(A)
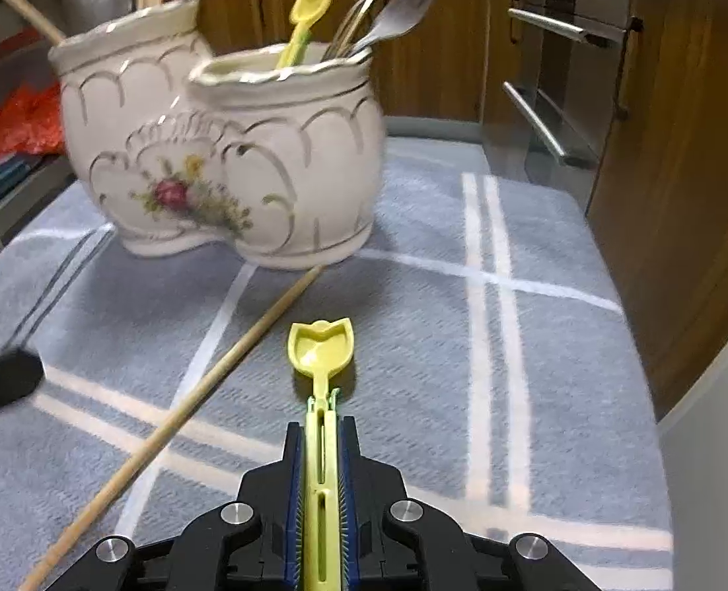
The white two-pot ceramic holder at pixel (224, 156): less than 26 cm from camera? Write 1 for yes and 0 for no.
1
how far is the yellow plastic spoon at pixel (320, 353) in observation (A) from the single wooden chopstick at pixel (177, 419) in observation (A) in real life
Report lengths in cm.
6.0 cm
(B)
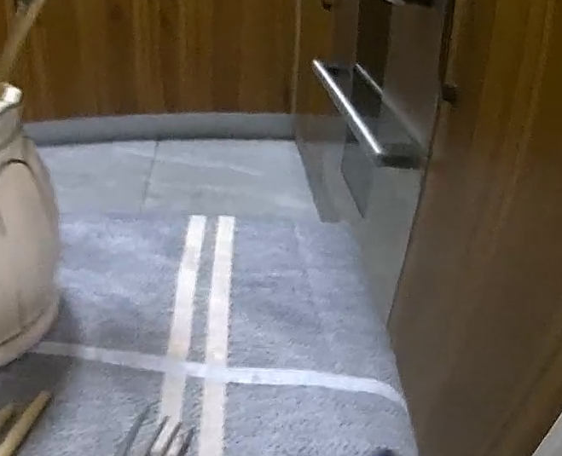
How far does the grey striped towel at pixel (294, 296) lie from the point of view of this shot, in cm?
22.8 cm
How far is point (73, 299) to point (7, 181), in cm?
7.6 cm
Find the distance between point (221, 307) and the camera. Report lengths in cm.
21.7 cm
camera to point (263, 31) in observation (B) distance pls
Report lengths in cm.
150.3 cm
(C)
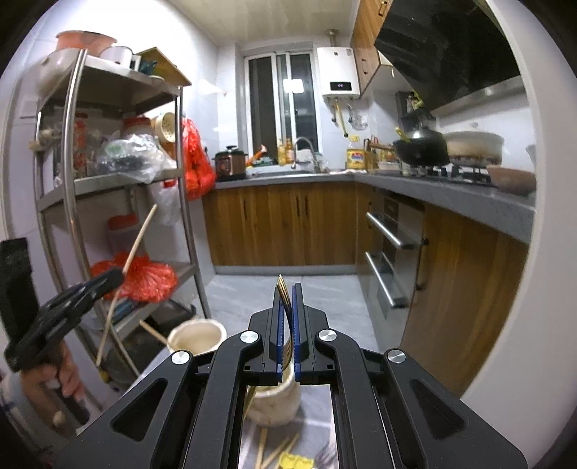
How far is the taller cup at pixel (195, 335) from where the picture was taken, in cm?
27.3 cm
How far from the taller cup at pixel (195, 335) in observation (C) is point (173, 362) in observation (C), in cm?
24.9 cm
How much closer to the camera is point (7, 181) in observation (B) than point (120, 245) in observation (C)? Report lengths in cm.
59.6 cm
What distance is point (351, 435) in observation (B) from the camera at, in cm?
16.7 cm
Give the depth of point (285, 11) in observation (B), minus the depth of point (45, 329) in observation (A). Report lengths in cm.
131.1 cm
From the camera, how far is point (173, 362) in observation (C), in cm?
6.1 cm
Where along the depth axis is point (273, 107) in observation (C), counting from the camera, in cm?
201.1 cm
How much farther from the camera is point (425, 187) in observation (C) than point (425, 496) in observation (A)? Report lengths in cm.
30.9 cm
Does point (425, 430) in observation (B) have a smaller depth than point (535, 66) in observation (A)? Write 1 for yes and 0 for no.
1
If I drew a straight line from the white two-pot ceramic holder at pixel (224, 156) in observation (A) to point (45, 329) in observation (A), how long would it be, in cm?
13.6 cm
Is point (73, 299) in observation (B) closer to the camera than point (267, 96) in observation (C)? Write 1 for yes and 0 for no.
1
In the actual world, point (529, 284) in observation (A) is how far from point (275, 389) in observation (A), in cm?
12.8 cm
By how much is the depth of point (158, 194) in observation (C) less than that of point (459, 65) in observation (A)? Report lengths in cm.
42.8 cm
